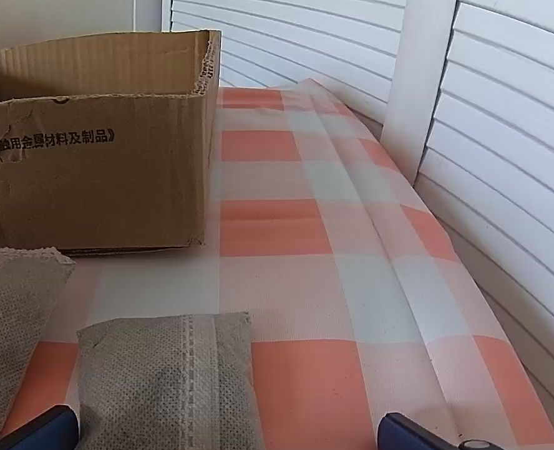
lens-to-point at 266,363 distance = 0.168 m
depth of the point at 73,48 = 0.377 m
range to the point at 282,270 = 0.217 m
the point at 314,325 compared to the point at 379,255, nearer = the point at 314,325
